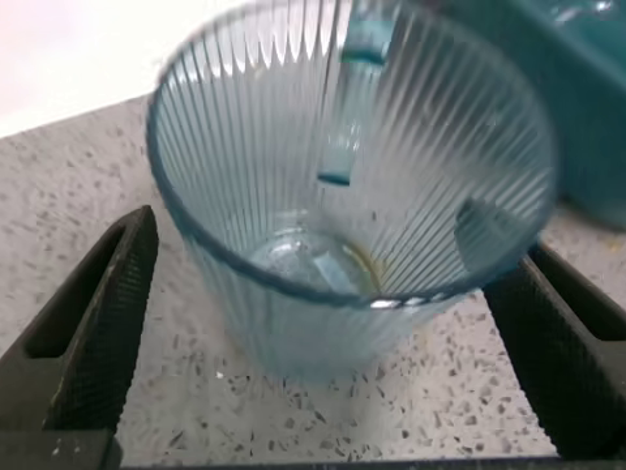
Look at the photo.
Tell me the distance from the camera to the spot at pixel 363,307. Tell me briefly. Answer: That's 7.0 cm.
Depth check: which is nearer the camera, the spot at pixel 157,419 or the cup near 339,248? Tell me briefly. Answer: The spot at pixel 157,419, it seems.
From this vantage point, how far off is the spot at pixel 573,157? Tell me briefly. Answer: It's 18.4 cm away.
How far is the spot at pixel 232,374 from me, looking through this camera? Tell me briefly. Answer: 16.3 cm.
